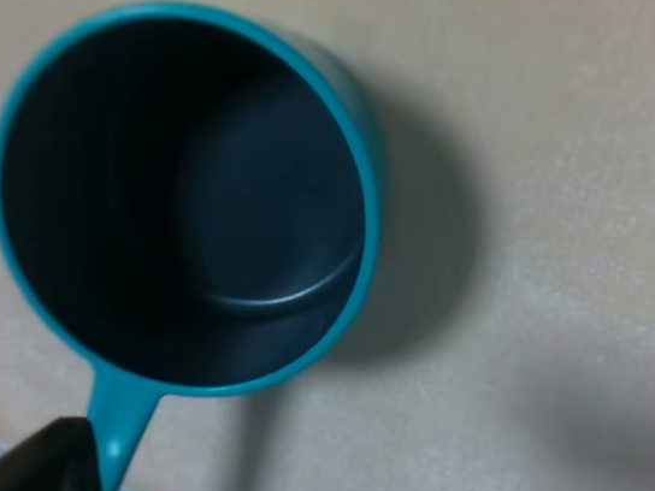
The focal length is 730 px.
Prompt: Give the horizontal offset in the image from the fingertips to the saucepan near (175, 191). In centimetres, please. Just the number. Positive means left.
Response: 6.5

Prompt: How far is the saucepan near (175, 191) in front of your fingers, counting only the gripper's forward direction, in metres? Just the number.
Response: 0.163

